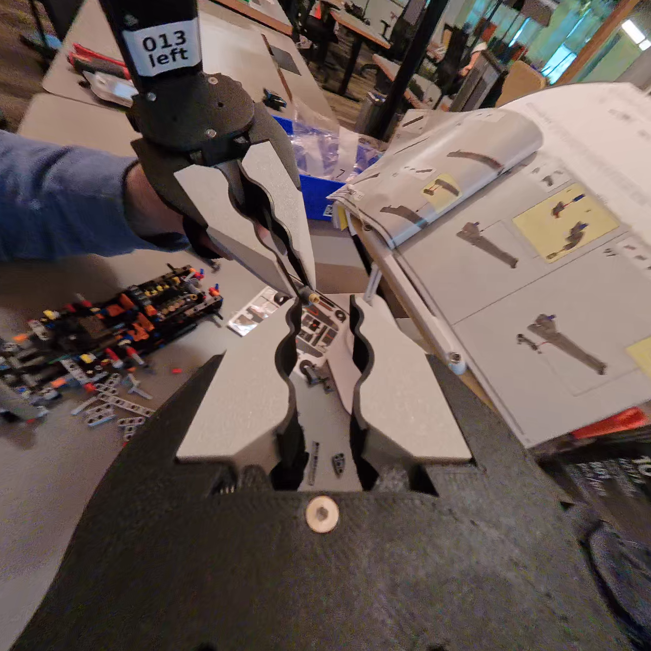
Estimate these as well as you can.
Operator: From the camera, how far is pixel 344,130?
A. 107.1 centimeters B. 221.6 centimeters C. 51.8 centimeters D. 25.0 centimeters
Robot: C.
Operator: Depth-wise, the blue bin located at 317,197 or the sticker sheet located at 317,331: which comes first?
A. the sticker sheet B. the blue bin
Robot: A.
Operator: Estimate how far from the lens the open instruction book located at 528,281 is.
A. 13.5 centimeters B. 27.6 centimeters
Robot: B.
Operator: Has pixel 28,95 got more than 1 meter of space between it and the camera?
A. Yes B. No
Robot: A.
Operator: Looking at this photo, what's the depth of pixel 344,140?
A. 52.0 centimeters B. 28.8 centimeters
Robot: A.
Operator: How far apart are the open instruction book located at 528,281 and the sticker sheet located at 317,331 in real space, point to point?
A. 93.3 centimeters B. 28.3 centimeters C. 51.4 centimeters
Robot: B.
